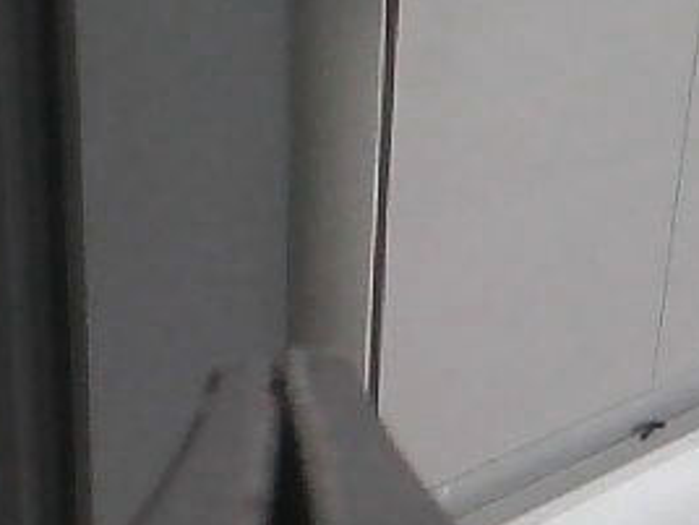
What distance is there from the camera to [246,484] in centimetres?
9.2

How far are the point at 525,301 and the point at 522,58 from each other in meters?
0.295

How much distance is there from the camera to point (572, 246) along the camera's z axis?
150.9 cm

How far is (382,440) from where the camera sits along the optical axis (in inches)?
3.95

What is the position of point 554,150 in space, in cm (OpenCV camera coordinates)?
(22.6, -12.4, 142.0)

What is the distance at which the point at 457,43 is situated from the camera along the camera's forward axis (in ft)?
4.129

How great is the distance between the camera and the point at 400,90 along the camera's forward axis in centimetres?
122.4

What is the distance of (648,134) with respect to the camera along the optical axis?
153.1 cm

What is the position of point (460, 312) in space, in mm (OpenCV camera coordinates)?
(119, 52, 1408)

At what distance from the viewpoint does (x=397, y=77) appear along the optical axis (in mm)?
1216

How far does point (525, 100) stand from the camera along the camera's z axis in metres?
1.358

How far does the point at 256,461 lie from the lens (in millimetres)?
95

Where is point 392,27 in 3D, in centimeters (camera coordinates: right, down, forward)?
(4.1, -21.7, 116.9)
